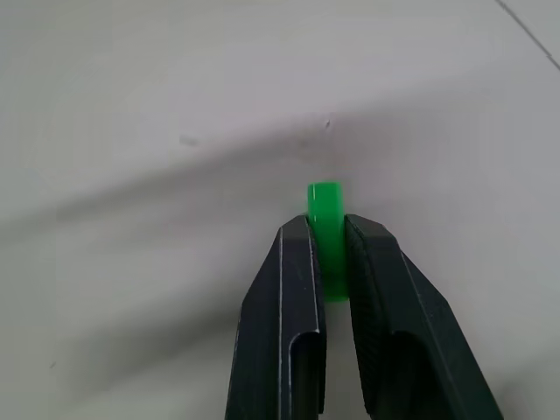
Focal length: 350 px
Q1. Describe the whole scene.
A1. Two dark gripper fingers reach in from the bottom of the photo, with a small bright green object at their tips. Behind them is a pale, mostly bare surface with soft shadows and a few small marks. A thin dark line crosses the top right corner.

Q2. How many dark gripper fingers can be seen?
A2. There are two dark gripper fingers in view.

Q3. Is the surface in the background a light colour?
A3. Yes, it is.

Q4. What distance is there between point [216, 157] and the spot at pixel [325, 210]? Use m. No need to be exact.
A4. 0.05

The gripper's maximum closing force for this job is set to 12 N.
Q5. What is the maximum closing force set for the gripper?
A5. 12 N

